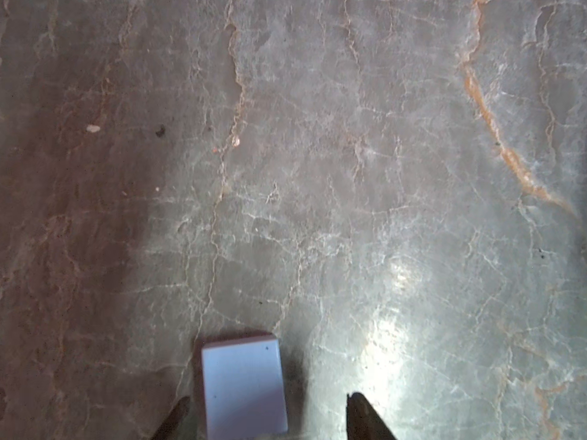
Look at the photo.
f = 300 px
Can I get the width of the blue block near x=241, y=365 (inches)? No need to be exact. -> 1 inch
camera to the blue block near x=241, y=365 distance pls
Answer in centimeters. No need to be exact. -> 11 centimeters
